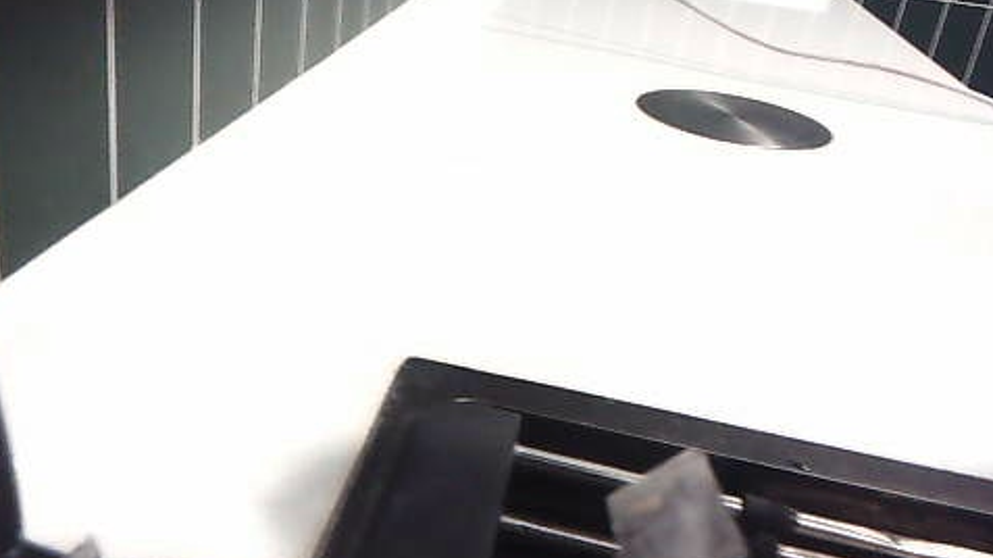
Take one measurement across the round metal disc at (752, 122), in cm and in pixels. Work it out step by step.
True span ≈ 16.4 cm
Edge pixels: (640, 99), (829, 139)
Span in pixels = √((829 − 640)² + (139 − 99)²) = 193 px
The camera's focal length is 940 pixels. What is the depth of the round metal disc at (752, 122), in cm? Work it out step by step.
Distance = focal length × true span / span in pixels = 940 × 16.4 / 193 = 79.9 cm
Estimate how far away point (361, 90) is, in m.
0.683
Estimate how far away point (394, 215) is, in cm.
54.9
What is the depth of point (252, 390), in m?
0.372
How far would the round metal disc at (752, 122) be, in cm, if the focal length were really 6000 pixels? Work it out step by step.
Distance = focal length × true span / span in pixels = 6000 × 16.4 / 193 = 509.8 cm
